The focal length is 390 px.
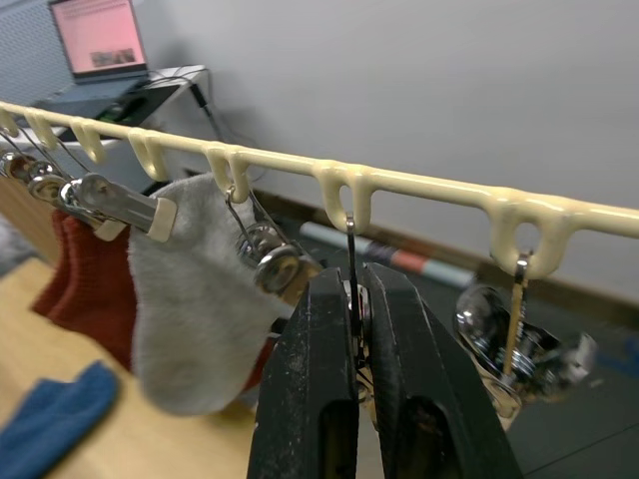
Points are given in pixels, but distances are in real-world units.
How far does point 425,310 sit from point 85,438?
1.292ft

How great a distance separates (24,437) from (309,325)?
42.5 cm

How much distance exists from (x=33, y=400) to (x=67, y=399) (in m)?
0.030

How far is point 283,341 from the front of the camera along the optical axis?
76mm

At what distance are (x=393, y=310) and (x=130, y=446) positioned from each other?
359mm

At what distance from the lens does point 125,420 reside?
0.354 meters

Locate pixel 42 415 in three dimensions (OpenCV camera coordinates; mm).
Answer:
(-267, 169, 370)

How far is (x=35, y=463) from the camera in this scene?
1.080 ft

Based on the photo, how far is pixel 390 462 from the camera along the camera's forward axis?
6.4cm

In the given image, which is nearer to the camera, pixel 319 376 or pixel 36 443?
pixel 319 376

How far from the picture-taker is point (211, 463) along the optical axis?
1.030 ft

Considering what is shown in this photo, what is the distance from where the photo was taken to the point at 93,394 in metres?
0.375

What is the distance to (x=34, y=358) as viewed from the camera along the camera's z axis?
0.432m

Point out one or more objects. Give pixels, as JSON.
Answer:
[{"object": "metal clip", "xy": [351, 292]}]

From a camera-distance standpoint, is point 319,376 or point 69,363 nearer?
point 319,376

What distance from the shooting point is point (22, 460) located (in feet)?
1.099

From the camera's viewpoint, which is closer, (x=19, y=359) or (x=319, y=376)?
(x=319, y=376)

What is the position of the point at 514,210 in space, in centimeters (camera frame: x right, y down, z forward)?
(4.6, -0.7, 9.2)
